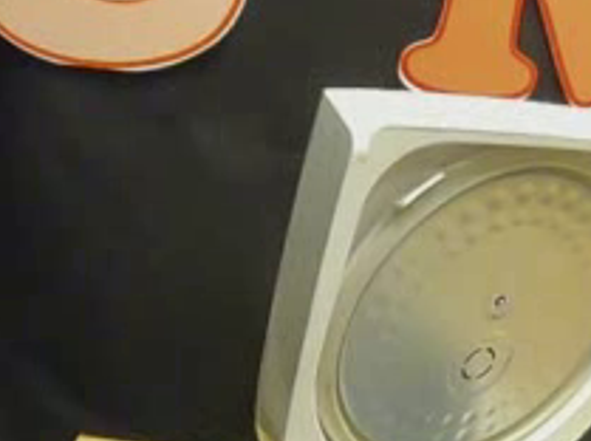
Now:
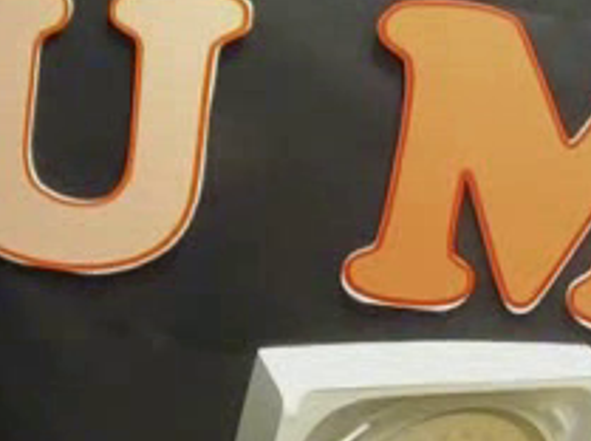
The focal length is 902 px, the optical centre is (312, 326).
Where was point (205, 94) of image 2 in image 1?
out of view
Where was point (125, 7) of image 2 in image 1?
out of view
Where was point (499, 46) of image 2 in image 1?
out of view
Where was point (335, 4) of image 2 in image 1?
out of view
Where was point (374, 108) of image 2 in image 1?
out of view
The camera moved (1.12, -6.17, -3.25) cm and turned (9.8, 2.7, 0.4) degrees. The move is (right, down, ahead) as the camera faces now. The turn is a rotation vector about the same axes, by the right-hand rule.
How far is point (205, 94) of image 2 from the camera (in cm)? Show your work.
Same point in image 1: out of view, so can't triangulate
Estimated depth: about 77.5 cm
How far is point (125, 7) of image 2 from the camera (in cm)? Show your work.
Same point in image 1: out of view, so can't triangulate
Estimated depth: about 75.7 cm
